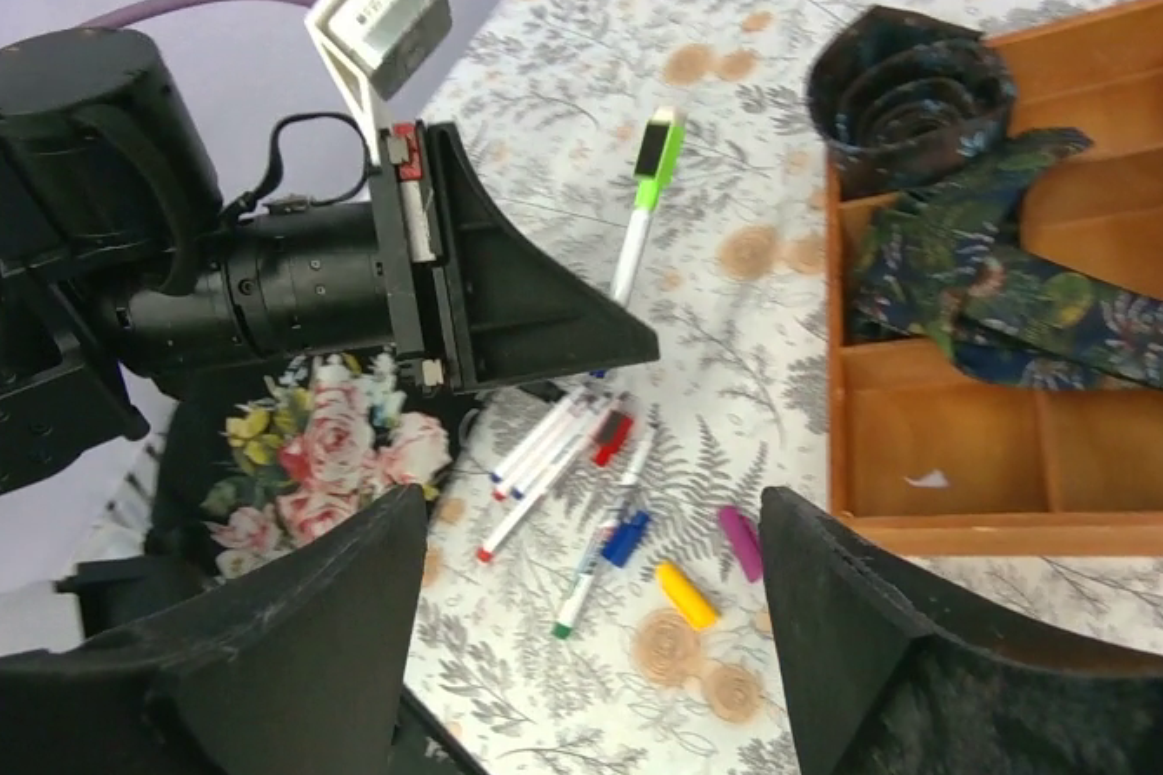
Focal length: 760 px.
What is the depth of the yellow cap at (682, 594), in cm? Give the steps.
Physical span: about 4.0 cm
Edge pixels: (659, 567), (710, 626)
Span in the image = sqrt((710 - 659)^2 + (626 - 567)^2) = 78 px
Distance from the camera = focal length * physical span / span in the image = 760 * 4.0 / 78 = 39.0 cm
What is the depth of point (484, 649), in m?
0.441
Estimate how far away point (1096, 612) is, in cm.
31.5
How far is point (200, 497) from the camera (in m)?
0.541
